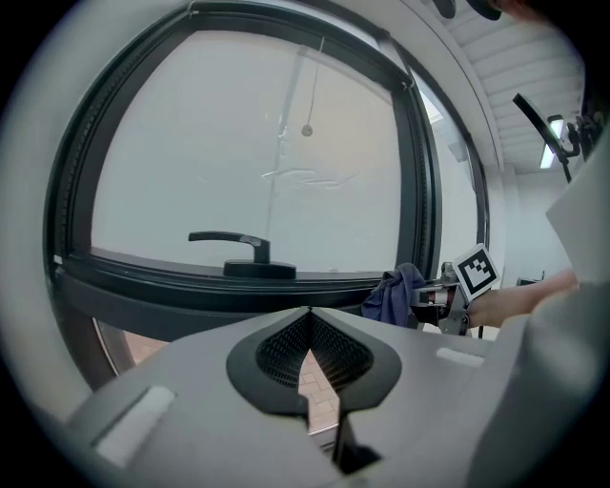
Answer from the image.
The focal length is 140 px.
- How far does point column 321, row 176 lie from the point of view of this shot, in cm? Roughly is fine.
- 30cm
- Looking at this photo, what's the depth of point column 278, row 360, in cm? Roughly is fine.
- 7cm
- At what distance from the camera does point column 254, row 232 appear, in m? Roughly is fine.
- 0.25m
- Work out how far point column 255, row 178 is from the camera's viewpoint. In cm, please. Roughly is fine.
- 25cm
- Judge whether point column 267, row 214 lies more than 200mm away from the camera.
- Yes
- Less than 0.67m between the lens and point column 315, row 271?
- Yes
